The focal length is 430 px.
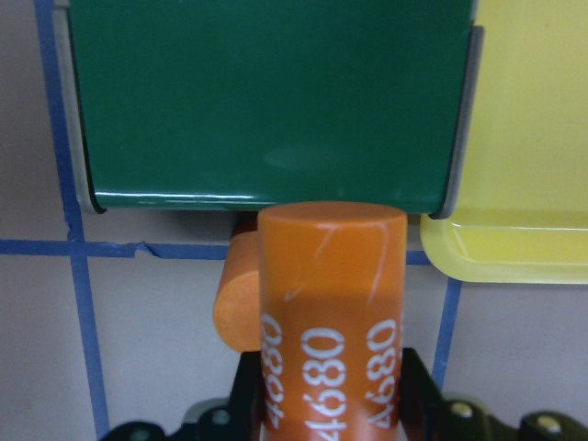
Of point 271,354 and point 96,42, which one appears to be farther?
point 96,42

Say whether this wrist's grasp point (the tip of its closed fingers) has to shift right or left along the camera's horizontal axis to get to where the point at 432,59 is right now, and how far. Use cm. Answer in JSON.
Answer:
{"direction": "right", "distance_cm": 4.2}

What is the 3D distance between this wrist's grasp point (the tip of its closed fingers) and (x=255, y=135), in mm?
98

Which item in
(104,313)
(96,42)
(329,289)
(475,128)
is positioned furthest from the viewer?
(104,313)

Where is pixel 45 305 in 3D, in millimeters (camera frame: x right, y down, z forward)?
(-159, 54, 271)

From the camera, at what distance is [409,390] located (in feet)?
0.438

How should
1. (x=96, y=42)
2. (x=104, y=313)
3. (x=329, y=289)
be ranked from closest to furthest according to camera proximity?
(x=329, y=289)
(x=96, y=42)
(x=104, y=313)

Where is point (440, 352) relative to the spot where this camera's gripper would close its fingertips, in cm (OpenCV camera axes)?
(8.9, 3.4, 13.8)

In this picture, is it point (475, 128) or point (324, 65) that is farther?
point (475, 128)

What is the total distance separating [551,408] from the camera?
12.61 inches

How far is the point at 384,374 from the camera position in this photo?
0.127 meters

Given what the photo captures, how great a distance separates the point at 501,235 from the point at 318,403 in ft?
0.612

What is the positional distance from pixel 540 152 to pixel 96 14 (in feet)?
0.790

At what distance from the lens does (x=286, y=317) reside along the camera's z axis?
121 millimetres

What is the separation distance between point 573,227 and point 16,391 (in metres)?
0.384

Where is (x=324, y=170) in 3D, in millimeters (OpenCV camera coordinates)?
(12, -21, 181)

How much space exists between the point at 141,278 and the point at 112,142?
0.392ft

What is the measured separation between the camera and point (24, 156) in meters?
0.239

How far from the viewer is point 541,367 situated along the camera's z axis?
30.7 cm

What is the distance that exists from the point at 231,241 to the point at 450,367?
0.183m

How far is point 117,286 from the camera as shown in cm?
26.9

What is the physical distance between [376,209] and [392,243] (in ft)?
0.073

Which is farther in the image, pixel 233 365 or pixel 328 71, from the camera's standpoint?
pixel 233 365

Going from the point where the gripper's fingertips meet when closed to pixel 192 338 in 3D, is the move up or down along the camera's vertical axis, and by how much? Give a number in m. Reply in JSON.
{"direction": "down", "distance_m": 0.021}

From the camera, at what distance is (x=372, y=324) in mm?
121

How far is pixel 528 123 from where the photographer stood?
9.70 inches

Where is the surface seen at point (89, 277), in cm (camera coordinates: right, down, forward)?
(-12.8, 3.5, 26.6)
